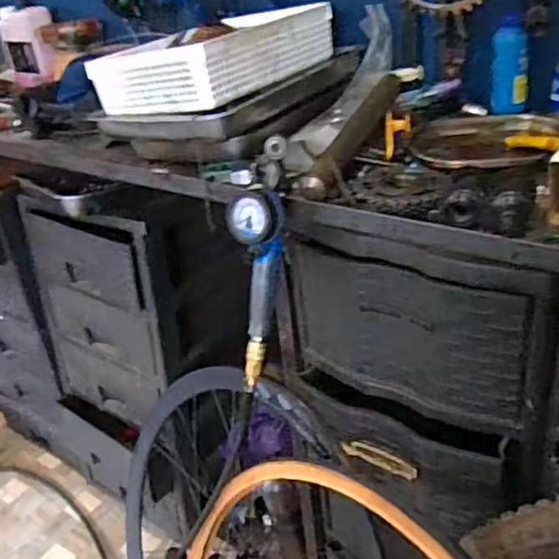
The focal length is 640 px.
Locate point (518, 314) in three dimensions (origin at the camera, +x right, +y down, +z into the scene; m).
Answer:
(0.255, 0.037, 0.683)

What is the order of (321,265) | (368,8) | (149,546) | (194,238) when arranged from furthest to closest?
(149,546), (194,238), (368,8), (321,265)

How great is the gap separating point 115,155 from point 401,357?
55.9 cm

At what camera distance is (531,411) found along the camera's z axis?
28.74 inches

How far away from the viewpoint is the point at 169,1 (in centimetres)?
118.9

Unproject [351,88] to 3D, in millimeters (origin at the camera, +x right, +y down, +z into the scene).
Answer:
(114, -302, 1006)

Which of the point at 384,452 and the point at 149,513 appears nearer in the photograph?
the point at 384,452

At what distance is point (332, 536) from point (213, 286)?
0.48m

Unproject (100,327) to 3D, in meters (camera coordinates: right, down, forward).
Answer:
(-0.347, 0.094, 1.244)

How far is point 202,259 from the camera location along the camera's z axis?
45.30 inches

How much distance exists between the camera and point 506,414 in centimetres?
74.0

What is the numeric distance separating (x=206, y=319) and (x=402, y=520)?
57.9cm

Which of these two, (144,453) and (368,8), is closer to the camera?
(368,8)

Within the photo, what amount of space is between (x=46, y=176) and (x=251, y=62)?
1.556ft

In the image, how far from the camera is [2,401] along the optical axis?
162.8 cm

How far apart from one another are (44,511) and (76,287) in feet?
2.00

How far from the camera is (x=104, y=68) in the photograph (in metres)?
0.91

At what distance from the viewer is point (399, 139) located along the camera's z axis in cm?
88.8

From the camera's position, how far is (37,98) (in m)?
1.10

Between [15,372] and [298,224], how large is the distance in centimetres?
106.5

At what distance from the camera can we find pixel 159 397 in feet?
3.83

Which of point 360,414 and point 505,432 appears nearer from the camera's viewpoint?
point 505,432

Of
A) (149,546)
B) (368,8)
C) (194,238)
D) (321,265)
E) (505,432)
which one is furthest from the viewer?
(149,546)
